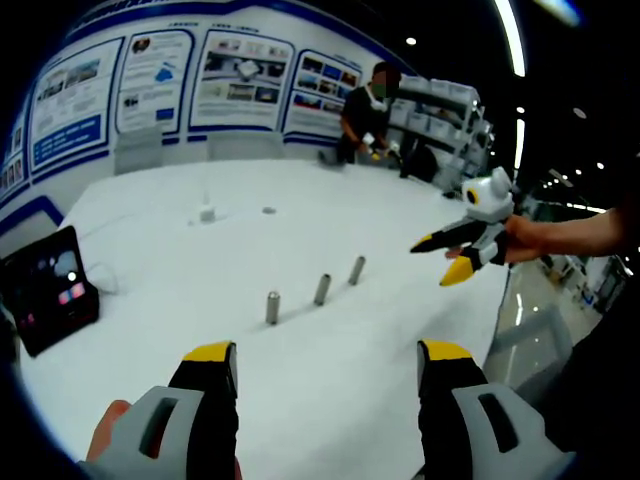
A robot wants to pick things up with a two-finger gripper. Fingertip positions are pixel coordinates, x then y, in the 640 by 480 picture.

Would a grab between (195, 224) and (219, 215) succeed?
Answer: Yes

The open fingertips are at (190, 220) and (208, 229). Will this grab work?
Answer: No

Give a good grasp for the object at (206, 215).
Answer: [[196, 220], [218, 218]]

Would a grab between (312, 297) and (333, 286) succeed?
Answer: Yes

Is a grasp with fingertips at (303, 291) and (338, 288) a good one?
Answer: Yes

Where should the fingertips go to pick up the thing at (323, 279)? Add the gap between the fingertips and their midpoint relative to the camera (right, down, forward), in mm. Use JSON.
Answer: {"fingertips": [[311, 291], [331, 290]], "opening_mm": 31, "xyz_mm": [-2, 69, 313]}

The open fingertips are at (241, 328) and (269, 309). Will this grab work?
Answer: No

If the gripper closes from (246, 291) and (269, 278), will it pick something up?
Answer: No

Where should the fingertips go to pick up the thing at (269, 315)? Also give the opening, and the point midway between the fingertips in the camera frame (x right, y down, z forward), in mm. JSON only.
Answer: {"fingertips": [[258, 308], [286, 311]], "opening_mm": 37, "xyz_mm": [-66, 85, 261]}

